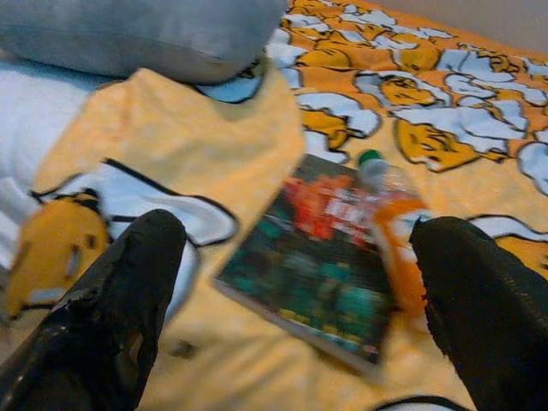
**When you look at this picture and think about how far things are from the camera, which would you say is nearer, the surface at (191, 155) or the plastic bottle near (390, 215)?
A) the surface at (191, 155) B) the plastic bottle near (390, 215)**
B

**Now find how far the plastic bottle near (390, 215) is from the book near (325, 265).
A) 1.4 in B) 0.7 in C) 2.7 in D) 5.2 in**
C

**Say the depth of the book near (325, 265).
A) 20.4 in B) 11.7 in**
B

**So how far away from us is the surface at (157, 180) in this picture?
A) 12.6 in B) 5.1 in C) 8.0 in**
A

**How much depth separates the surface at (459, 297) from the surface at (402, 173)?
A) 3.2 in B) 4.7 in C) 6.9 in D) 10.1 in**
D

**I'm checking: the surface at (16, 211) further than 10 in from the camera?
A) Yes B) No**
A

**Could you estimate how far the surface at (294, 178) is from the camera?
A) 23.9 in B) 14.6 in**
B

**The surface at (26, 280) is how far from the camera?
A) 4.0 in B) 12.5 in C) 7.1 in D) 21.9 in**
B

